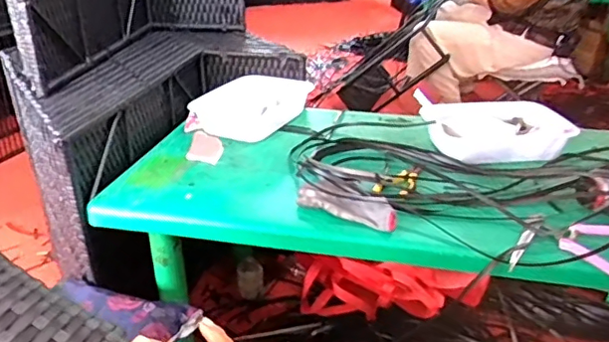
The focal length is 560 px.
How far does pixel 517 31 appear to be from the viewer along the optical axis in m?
2.404

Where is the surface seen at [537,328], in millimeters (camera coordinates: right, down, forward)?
(591, 400, 1417)

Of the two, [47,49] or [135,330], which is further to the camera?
[47,49]

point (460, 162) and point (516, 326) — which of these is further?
point (516, 326)

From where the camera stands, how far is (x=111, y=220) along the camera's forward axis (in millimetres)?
1009

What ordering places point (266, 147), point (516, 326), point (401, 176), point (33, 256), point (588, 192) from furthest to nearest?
point (33, 256)
point (516, 326)
point (266, 147)
point (401, 176)
point (588, 192)

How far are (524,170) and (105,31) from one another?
1.017 meters

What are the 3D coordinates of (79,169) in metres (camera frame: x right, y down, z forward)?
(-0.406, -0.003, 1.007)

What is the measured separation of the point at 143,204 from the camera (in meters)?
1.016

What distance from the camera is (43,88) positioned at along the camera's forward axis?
3.649 feet

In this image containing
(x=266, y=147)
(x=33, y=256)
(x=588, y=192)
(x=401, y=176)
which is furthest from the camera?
(x=33, y=256)

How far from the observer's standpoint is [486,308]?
1.460 meters

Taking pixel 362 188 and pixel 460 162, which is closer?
pixel 362 188

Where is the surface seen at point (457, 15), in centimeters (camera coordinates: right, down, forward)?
(65.9, -67.2, 241.2)

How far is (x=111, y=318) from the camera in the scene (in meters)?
1.031

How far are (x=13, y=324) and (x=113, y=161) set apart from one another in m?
0.821

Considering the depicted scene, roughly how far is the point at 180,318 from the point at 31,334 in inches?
26.64

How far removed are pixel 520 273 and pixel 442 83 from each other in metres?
1.684

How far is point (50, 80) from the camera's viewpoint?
114.6 centimetres

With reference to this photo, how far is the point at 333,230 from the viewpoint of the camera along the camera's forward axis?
0.929 meters

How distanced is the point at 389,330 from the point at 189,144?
25.08 inches

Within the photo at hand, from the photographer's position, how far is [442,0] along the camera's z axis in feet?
8.278

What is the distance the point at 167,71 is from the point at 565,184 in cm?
86.8
